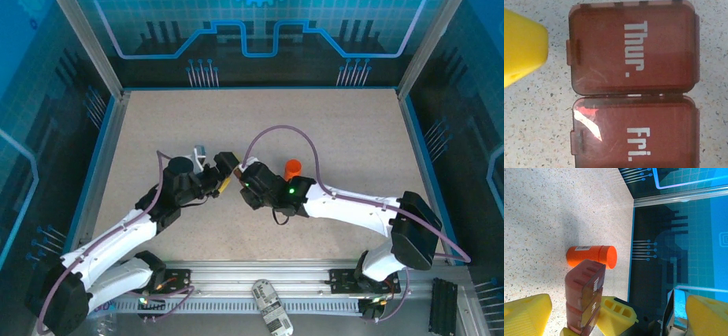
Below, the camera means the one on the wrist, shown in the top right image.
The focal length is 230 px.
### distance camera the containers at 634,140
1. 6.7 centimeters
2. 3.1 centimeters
1. 6.7 centimeters

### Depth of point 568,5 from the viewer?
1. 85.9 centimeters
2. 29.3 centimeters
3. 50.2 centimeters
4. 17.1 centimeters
2. 29.3 centimeters

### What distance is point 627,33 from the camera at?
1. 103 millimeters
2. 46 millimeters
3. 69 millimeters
3. 69 millimeters

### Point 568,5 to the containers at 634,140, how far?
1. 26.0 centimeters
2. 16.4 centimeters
1. 26.0 centimeters

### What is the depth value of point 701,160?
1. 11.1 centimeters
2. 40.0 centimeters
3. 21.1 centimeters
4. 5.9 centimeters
3. 21.1 centimeters

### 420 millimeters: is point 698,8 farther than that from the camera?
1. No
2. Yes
1. No

